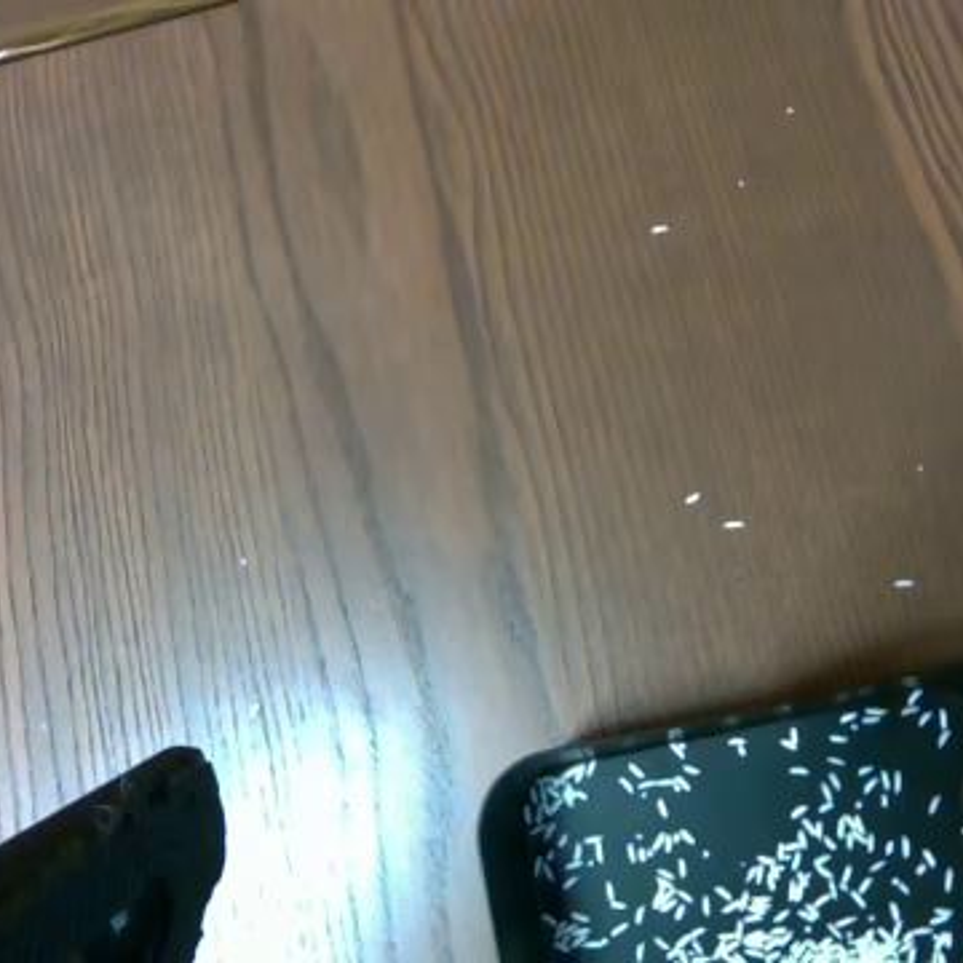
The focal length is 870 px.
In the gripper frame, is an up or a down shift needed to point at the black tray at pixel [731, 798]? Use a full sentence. In the gripper frame, the vertical direction toward the black tray at pixel [731, 798] is down.
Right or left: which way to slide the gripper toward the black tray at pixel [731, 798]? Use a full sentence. To line up with the black tray at pixel [731, 798], the gripper must shift right.
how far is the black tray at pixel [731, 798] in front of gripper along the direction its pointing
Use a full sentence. The forward distance from the fingertips along the tool axis to the black tray at pixel [731, 798] is 6.3 inches.
